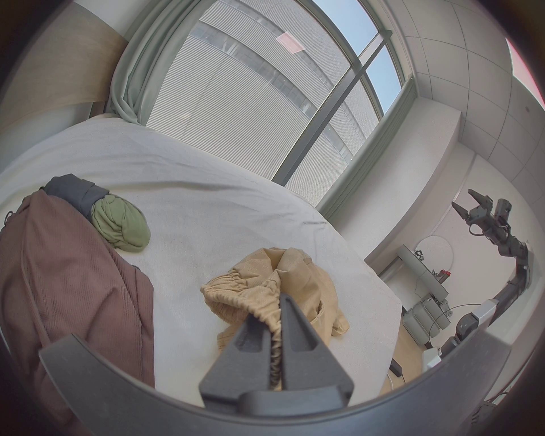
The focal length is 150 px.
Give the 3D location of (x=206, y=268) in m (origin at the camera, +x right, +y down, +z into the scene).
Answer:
(-0.134, 0.102, 0.278)

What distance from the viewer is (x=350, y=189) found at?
188.8cm

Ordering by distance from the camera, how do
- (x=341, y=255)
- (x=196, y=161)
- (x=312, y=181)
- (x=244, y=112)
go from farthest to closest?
(x=312, y=181), (x=244, y=112), (x=341, y=255), (x=196, y=161)

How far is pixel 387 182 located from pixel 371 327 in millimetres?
1987

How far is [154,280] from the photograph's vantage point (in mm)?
193

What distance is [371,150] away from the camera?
63.59 inches

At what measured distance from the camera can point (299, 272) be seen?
3.96 inches

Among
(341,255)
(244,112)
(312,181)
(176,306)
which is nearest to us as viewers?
(176,306)

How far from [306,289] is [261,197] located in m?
0.743

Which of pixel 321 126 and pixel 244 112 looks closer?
pixel 244 112

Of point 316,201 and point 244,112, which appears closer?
point 244,112

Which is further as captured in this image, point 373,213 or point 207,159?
point 373,213

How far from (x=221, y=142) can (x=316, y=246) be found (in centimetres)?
108.0

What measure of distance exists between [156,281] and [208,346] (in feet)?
0.440

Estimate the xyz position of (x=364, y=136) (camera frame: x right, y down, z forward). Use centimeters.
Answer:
(122.7, -109.0, 161.5)

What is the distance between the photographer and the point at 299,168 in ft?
4.977

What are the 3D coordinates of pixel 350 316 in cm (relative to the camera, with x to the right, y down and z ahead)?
(25.6, 32.0, 38.8)

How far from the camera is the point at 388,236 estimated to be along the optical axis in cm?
166.3

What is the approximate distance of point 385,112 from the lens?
151.4 centimetres

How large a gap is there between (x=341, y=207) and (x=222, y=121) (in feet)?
6.128

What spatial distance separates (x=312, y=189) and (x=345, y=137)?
2.473 ft

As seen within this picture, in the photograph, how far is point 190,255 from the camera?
0.277 metres

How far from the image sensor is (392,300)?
680 mm
